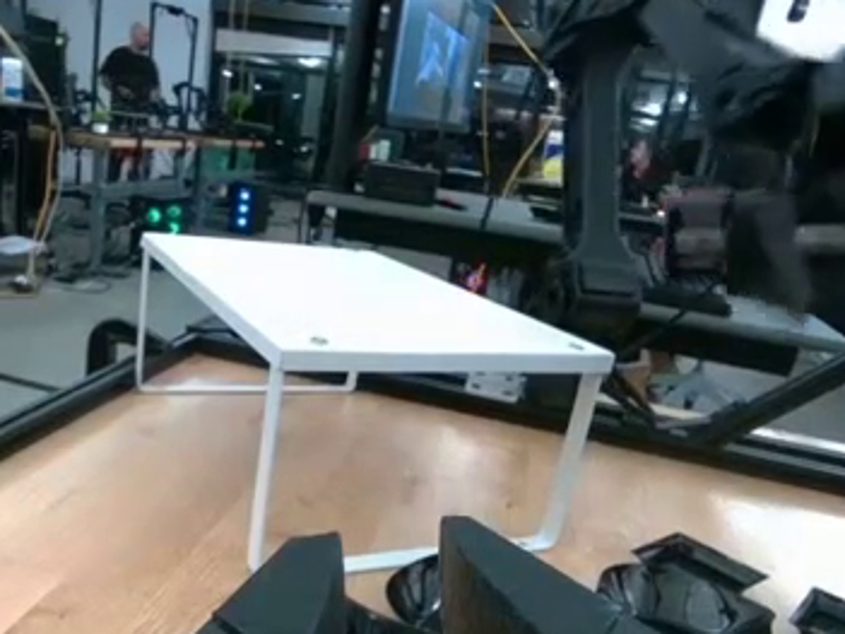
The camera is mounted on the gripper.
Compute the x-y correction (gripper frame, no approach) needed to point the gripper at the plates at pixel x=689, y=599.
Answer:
The alignment correction needed for the plates at pixel x=689, y=599 in the gripper frame is 7.8 inches to the right and 7.5 inches down.
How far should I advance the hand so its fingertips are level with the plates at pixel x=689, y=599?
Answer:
That'd be 10.7 inches.
